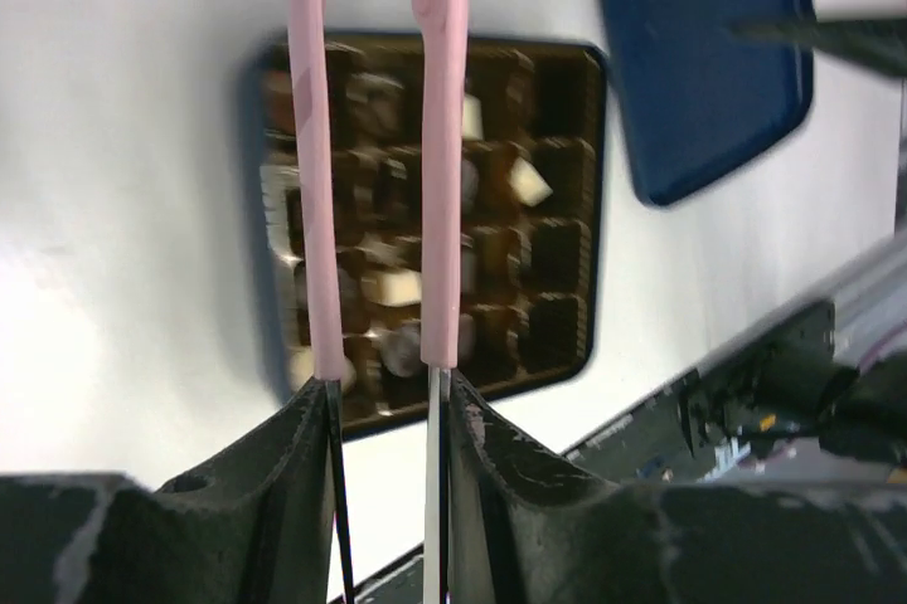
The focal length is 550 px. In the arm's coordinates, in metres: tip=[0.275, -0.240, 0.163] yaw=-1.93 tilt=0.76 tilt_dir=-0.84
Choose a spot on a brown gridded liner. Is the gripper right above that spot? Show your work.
Brown gridded liner: at (537, 82)
Where the gripper would land: (290, 294)
Offset right in the image ≈ 0.130 m
Offset up in the image ≈ 0.099 m
Image right, in the arm's axes = (cos(yaw), sin(yaw)) = (cos(-1.93), sin(-1.93)) = (-0.352, -0.936)
Image up, in the arm's axes = (-sin(yaw), cos(yaw)) = (0.936, -0.352)
Move = offset right × image right + offset up × image up = 0.130 × (-0.352, -0.936) + 0.099 × (0.936, -0.352) = (0.047, -0.157) m
Target = tip + move = (0.275, -0.240) + (0.047, -0.157) = (0.322, -0.397) m
Length of the move = √(0.047² + (-0.157)²) = 0.164 m
Lined up (within 0.02 m)? 0.164 ≥ 0.02, so no
